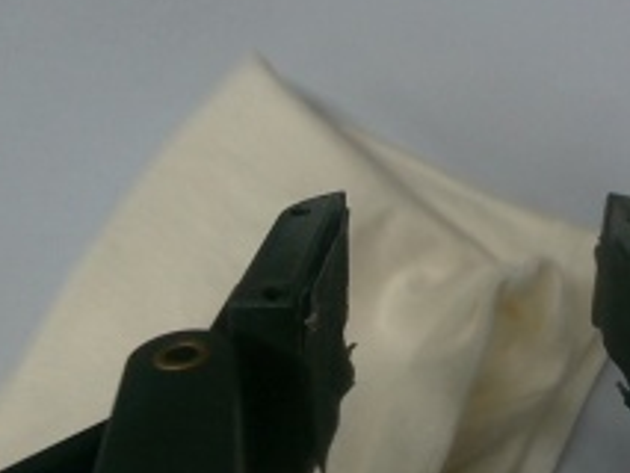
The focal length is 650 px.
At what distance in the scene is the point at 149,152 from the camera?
0.211 m

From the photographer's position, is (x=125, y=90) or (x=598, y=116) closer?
(x=598, y=116)

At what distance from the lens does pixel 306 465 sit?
0.079 m

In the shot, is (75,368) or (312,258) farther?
(75,368)

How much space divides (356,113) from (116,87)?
0.089m

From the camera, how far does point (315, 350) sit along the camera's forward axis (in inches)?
3.07

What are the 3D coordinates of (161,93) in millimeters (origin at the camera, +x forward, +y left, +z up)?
(223, 50, 48)

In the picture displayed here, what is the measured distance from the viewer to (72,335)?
18.4 centimetres

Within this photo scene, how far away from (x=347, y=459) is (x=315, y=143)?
9.2 cm

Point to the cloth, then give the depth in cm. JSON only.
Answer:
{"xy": [199, 303], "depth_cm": 17.8}

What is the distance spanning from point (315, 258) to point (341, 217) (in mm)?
17

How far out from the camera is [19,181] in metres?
0.221

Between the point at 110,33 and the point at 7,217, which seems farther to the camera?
the point at 110,33

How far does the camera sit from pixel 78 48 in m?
0.248

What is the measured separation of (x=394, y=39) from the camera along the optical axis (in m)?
0.206

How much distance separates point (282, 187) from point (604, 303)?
4.37 inches

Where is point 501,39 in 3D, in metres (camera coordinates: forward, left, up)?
(0.193, -0.058, 0.062)

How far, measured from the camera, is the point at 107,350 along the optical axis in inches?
7.05
